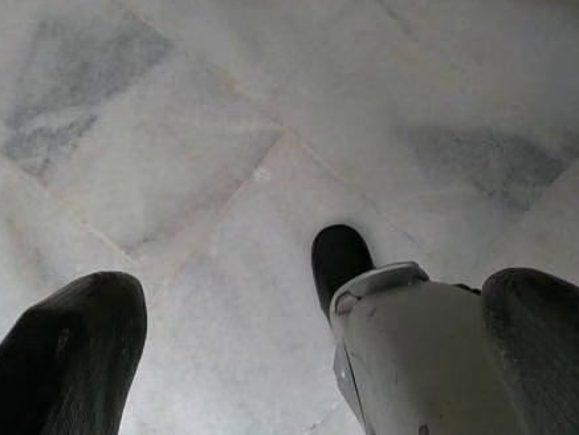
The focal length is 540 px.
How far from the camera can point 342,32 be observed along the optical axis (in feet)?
2.192

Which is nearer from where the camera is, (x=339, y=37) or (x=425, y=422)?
(x=425, y=422)

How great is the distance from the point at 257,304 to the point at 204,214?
0.129 meters

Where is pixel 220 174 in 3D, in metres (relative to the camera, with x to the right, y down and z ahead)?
(-0.086, -0.053, 0.668)

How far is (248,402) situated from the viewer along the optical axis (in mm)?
650

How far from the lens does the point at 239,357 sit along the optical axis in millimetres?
654

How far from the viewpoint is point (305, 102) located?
66.6 cm

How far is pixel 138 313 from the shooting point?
0.322 ft

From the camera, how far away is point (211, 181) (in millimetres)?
668

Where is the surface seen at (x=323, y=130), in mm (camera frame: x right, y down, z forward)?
(41, -104, 662)

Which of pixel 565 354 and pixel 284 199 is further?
pixel 284 199

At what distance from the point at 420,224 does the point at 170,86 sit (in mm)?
352

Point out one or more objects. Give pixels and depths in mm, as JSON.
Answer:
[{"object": "pale marble floor", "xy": [178, 108], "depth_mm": 677}]

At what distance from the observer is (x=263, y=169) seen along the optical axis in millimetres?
664

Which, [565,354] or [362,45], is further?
[362,45]

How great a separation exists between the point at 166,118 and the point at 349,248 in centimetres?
27.9

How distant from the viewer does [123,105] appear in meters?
0.682

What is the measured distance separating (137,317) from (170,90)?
0.620 metres
